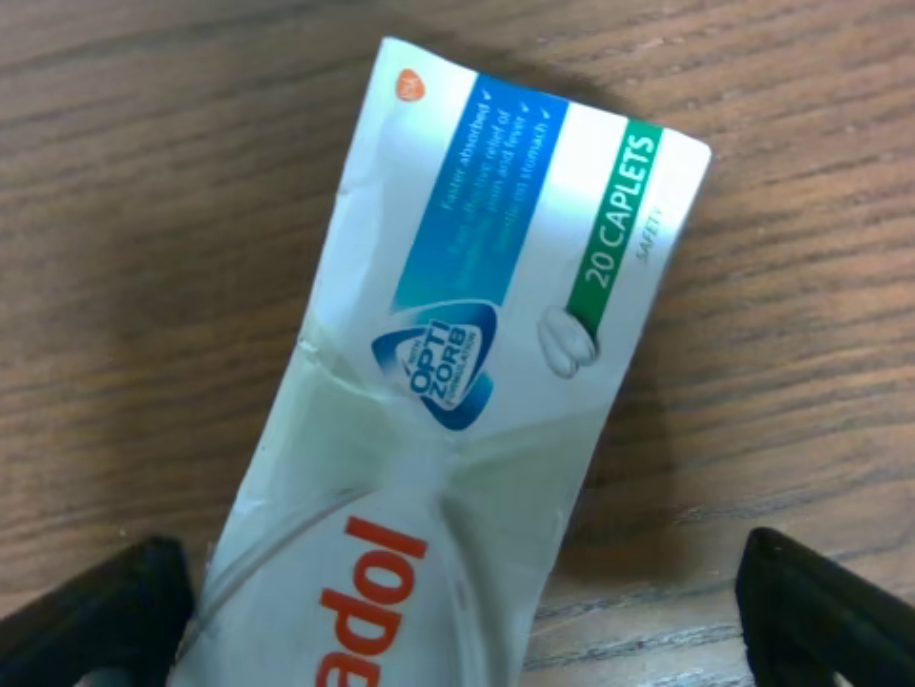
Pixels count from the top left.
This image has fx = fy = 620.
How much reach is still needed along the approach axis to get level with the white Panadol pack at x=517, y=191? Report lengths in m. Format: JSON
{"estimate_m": 0.024}

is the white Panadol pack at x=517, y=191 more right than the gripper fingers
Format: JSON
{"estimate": true}

